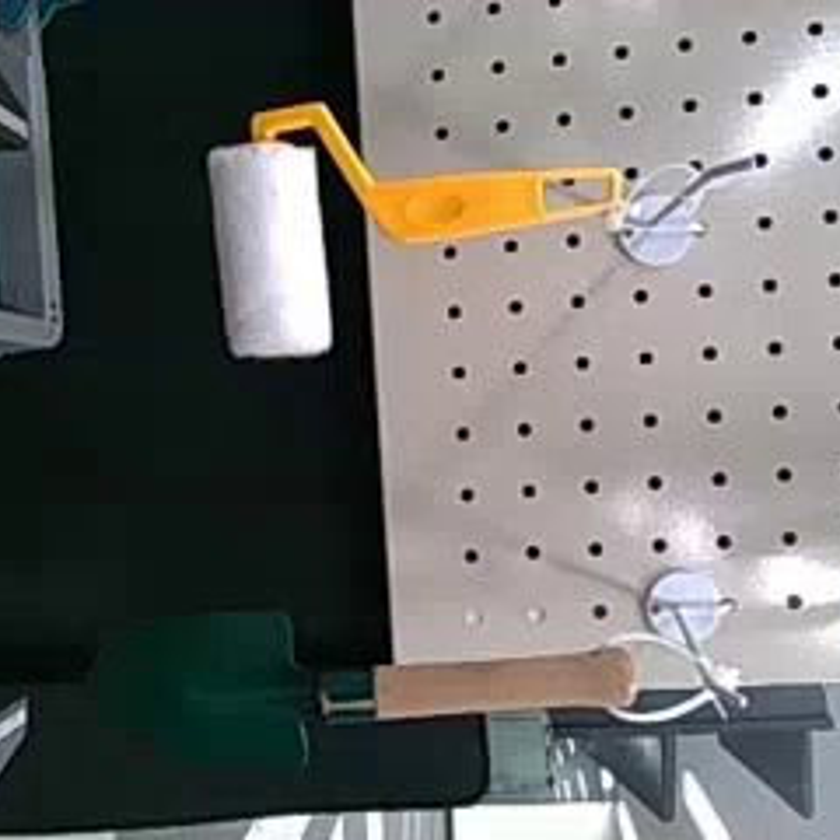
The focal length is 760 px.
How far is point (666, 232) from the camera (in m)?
0.345
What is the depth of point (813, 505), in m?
0.339
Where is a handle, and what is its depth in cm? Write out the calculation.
Position in the image: (586, 677)
Endpoints: (375, 692), (634, 675)
Span in pixels = √((634 - 375)² + (692 - 675)²) = 260 px
True span ≈ 8.9 cm
Distance from the camera = focal length · true span / span in pixels = 760 · 8.9 / 260 = 26.0 cm
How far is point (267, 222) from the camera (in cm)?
28.1
